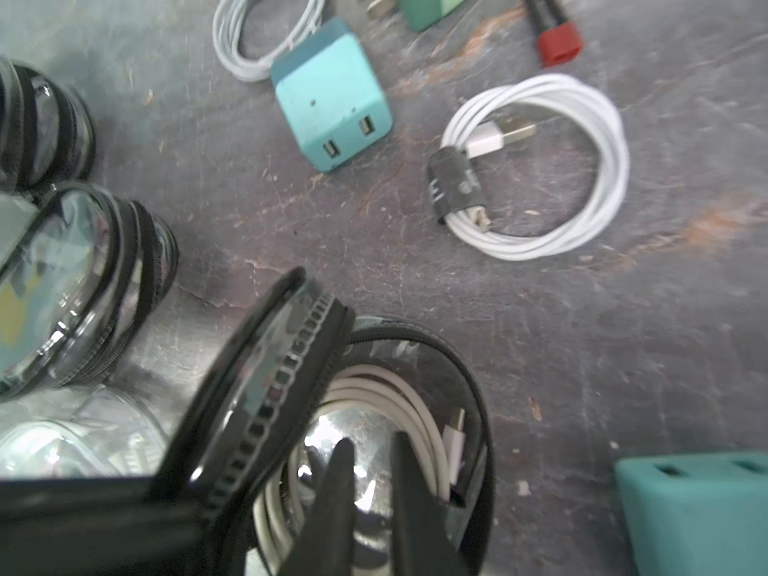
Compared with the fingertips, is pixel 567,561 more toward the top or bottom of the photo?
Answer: bottom
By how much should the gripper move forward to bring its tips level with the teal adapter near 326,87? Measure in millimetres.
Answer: 90 millimetres
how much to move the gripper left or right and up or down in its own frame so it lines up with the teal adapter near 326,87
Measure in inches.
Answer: left by 0.7 inches / up by 3.7 inches
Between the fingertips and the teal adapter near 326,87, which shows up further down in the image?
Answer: the fingertips
